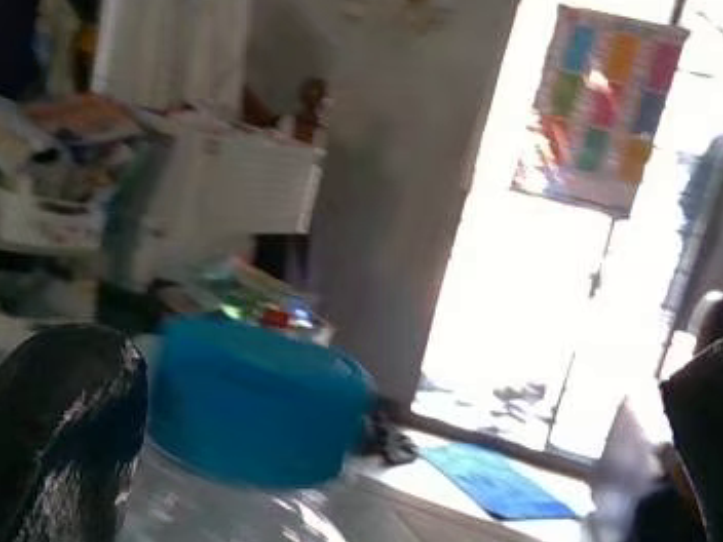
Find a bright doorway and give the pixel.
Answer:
[592,161]

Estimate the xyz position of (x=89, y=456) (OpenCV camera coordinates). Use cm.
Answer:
(-2.6, 1.8, 7.8)

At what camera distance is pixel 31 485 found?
0.213 feet

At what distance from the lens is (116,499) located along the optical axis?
8.9 centimetres

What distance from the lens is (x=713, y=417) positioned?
3.67 inches

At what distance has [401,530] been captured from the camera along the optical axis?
554 millimetres

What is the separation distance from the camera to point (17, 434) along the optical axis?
68mm

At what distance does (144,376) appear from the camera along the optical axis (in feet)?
0.32

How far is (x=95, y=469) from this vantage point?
0.08 m

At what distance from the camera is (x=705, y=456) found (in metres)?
0.10
